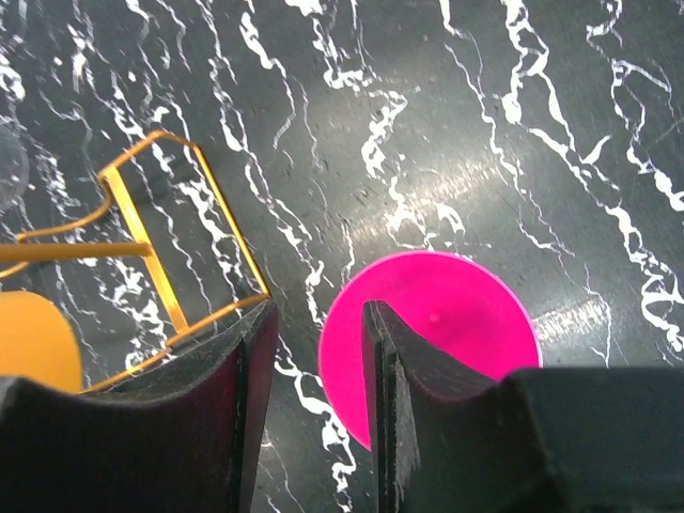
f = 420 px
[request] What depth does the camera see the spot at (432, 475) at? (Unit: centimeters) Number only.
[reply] 6.2
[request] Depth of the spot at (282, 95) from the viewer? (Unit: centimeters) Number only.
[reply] 34.6
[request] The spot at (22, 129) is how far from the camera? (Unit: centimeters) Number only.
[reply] 41.9
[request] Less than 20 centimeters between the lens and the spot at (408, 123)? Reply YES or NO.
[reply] NO
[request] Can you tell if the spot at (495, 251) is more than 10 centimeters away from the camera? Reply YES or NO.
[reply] YES
